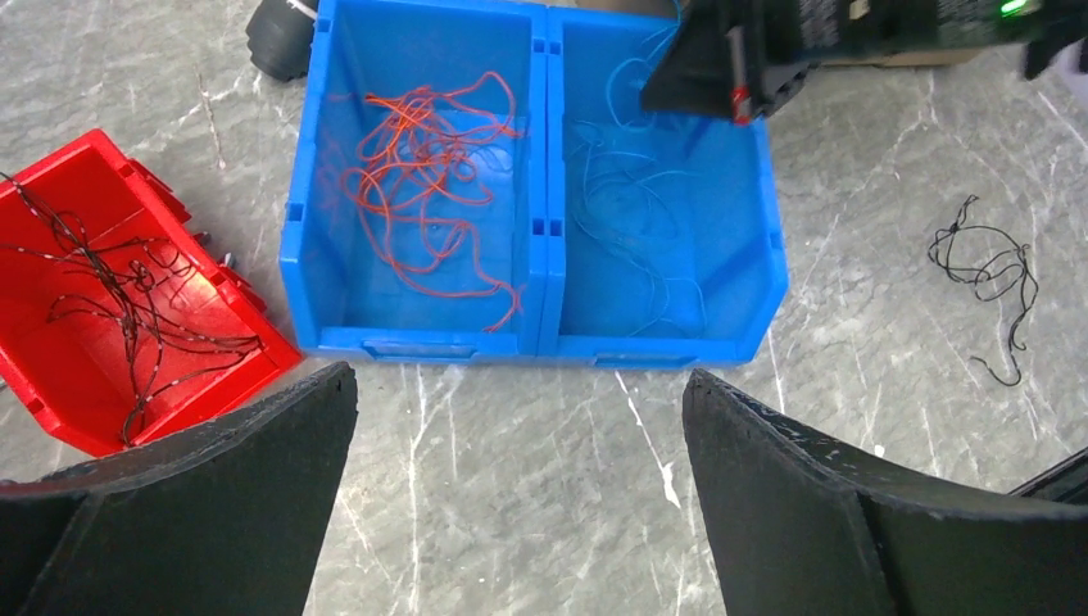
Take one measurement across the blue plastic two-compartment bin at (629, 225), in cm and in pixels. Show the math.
Actual size: about 29.9 cm
Opposite edges: (294, 176), (772, 190)
Size in pixels = sqrt((772 - 294)^2 + (190 - 176)^2) = 478 px
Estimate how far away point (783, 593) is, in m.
0.087
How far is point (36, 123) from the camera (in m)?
0.427
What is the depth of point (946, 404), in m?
0.459
